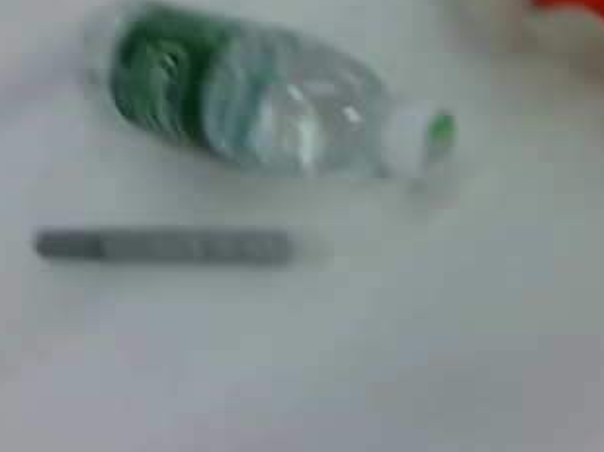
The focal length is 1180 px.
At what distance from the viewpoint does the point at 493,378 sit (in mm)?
412

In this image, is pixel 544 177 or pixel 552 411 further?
pixel 544 177

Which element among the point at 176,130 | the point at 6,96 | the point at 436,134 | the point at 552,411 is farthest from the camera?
the point at 6,96

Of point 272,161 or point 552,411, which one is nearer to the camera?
point 552,411

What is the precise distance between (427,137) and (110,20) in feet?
0.552

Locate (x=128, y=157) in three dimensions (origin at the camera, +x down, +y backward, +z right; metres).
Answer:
(-0.031, -0.545, -0.080)

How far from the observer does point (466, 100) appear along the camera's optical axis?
508 millimetres

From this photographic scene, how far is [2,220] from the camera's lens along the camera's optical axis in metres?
0.539

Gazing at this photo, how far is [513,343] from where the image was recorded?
41.9cm

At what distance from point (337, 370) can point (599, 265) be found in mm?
103

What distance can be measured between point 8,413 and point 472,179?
203 mm

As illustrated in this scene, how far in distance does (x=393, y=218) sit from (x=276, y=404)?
92 mm

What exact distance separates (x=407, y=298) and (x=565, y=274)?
59mm

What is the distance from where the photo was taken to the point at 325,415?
421 mm

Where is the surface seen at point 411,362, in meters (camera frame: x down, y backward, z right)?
(0.049, -0.426, 0.039)

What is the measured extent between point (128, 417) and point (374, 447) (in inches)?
3.82

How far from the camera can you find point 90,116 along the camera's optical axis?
0.573 metres

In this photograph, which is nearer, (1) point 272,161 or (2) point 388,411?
(2) point 388,411

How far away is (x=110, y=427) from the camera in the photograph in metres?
0.445

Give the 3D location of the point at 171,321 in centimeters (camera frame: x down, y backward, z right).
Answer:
(3.8, -47.1, -5.2)

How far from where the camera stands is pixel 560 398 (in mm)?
399

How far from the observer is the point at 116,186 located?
21.00 inches

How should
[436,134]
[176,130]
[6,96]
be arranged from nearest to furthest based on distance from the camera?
[436,134]
[176,130]
[6,96]
